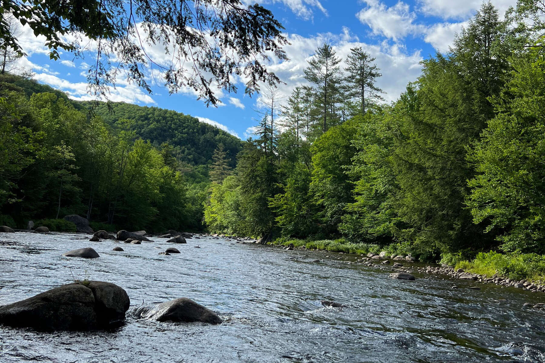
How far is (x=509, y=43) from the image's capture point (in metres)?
18.2

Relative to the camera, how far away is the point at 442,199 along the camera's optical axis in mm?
20203

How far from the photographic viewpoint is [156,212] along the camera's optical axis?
5266 centimetres

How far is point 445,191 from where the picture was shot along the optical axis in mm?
19922

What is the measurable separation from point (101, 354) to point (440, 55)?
2603cm

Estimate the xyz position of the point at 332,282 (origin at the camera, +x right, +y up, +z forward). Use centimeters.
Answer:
(231, -387, 1316)

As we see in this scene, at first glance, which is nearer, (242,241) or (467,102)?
(467,102)

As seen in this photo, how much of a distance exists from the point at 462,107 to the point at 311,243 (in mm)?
19191

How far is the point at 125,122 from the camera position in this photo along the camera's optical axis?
50438mm

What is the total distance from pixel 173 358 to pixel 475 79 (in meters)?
21.4

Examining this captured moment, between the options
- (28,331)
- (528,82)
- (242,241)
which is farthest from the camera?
(242,241)

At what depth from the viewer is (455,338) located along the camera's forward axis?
686 cm

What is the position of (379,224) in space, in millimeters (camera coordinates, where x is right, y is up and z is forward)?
(8786, -3557, 28078)

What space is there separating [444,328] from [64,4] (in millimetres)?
9169

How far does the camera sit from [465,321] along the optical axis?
8.29 meters

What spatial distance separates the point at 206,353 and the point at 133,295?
4.27m

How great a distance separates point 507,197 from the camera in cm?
1567

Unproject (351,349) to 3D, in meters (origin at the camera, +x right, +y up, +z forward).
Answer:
(1.37, -2.92, 5.96)

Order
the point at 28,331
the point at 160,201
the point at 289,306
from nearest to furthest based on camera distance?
the point at 28,331, the point at 289,306, the point at 160,201

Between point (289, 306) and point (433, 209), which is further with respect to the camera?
point (433, 209)

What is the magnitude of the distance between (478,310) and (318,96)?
4438 centimetres

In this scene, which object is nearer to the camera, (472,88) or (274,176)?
(472,88)

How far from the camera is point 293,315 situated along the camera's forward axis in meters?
8.02
